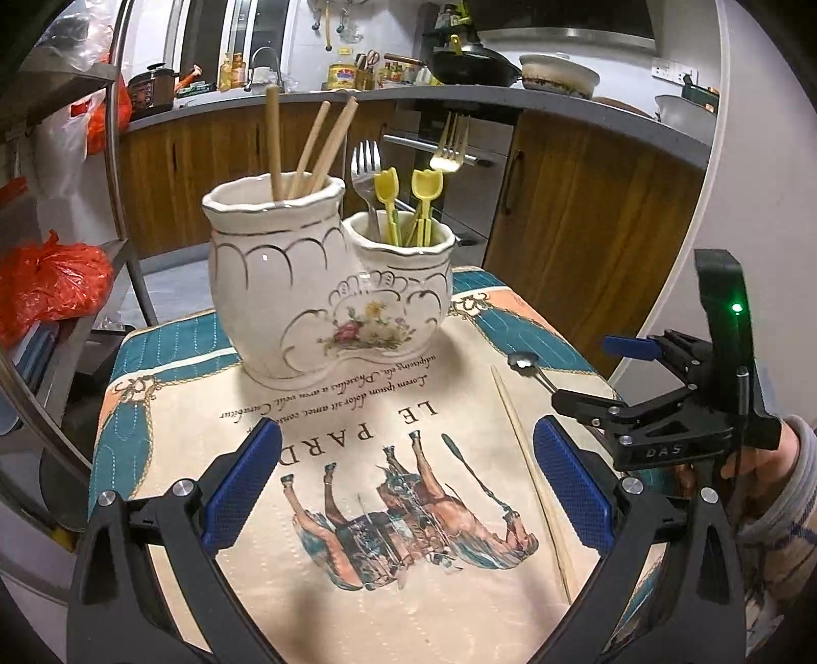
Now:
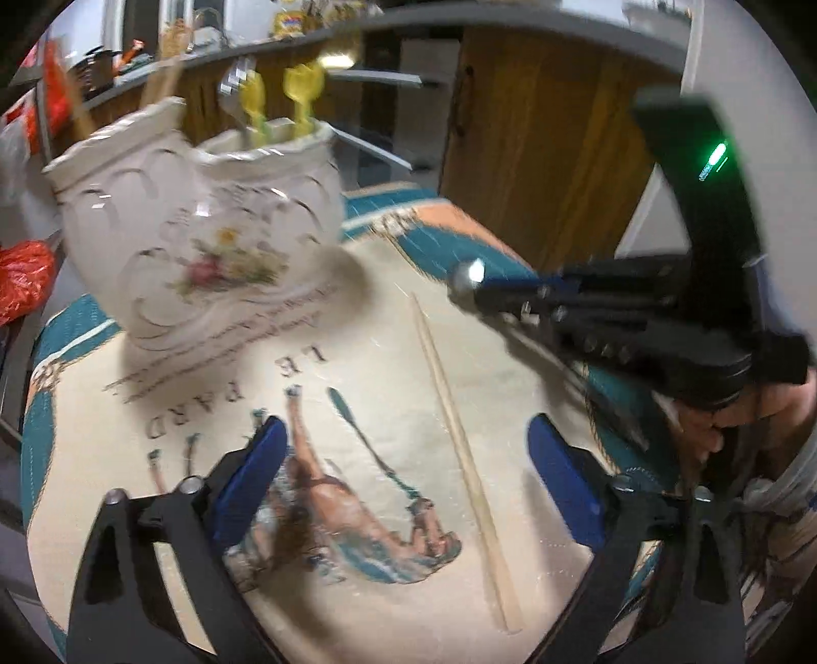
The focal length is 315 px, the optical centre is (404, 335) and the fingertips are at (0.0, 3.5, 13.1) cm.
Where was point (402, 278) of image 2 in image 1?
[483, 352]
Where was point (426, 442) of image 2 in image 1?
[512, 473]
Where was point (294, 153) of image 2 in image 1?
[434, 254]
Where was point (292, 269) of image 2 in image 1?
[412, 340]
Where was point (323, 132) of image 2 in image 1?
[451, 238]
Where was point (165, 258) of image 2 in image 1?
[324, 318]
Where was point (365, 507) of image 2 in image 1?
[475, 517]
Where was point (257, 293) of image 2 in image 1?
[376, 354]
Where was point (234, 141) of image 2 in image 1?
[365, 221]
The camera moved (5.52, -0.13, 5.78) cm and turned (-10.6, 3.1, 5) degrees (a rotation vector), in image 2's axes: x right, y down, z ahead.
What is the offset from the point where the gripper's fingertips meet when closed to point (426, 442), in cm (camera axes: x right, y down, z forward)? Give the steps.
In image 1: (512, 473)
Lens distortion: too large to triangulate
Depth by eye ≈ 13.8 cm
Right of the camera ≈ 1.0 cm
Down from the camera ≈ 4.9 cm
Offset = (right, down, depth) − fingertips = (1.0, 4.9, 13.8) − (0.0, 3.5, 13.1) = (1.0, 1.4, 0.7) cm
Between the fingers? maybe
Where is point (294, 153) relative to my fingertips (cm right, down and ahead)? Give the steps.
In image 1: (434, 254)
Lens distortion: too large to triangulate
Depth by eye ≈ 12.4 cm
Right of the camera ≈ -5.2 cm
Down from the camera ≈ -8.5 cm
Offset = (right, down, depth) − fingertips = (-5.2, -8.5, 12.4) − (0.0, 3.5, 13.1) = (-5.2, -12.0, -0.7) cm
Between the fingers? no
